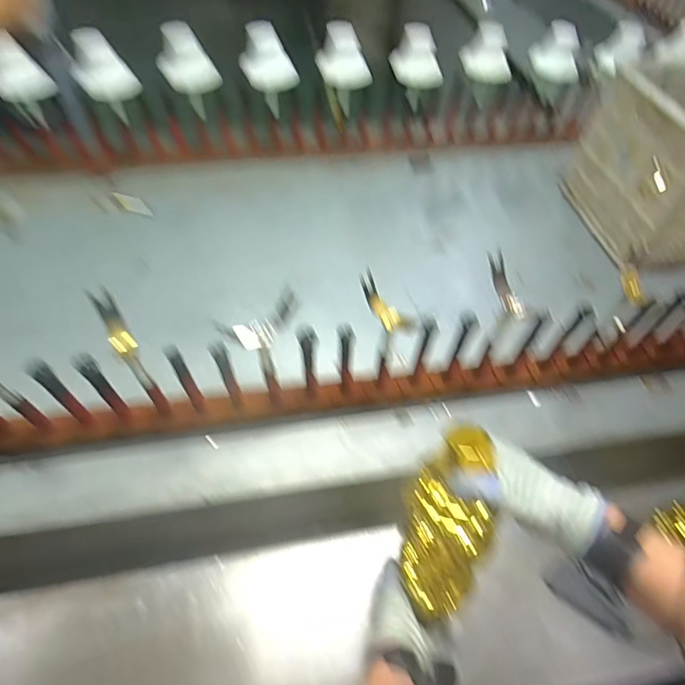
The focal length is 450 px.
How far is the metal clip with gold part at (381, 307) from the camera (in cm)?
53.7
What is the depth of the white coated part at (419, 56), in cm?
92.4
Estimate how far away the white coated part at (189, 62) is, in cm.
87.1
